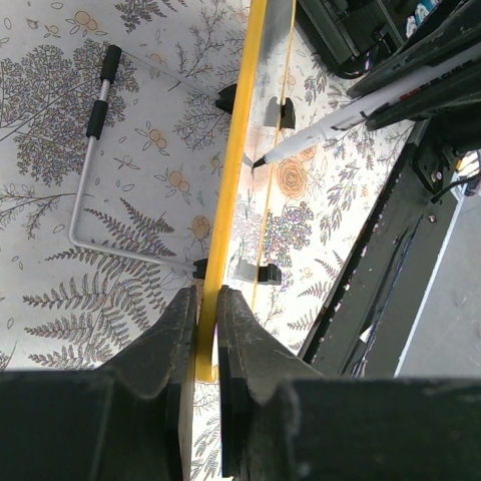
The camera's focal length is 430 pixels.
How far forward of the tool tip is the marker at (327, 129), along the tool axis? I need it in m. Round it.
0.08 metres.
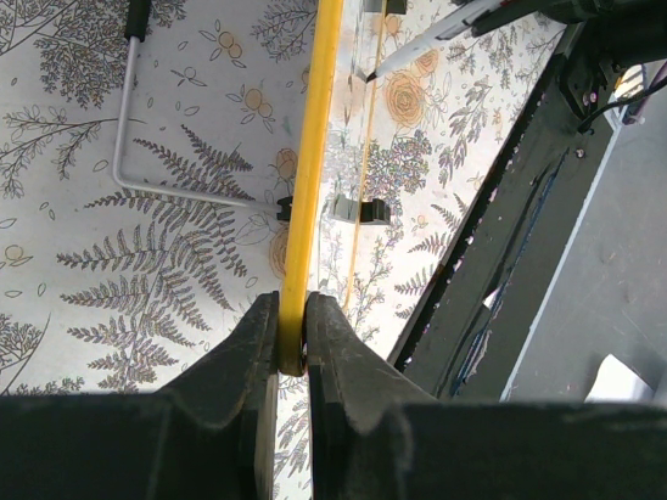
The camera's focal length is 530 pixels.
How far forward of the tool tip is the marker at (442, 32), along the tool axis? I need it in m. Round it.
0.14 metres.
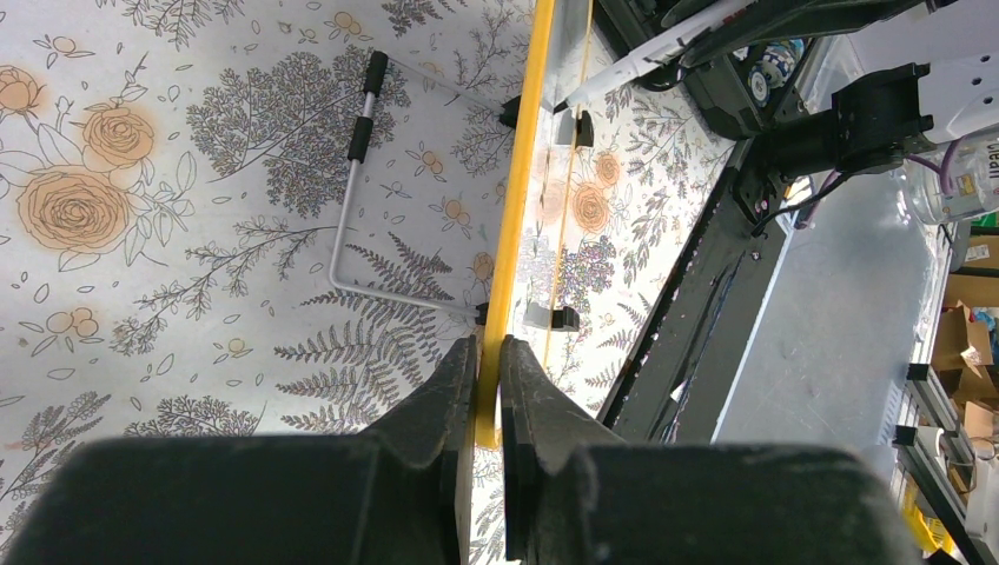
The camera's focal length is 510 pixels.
How far forward of the tool tip is the marker, along the tool axis? I need it in m. Round it.
0.11 metres.
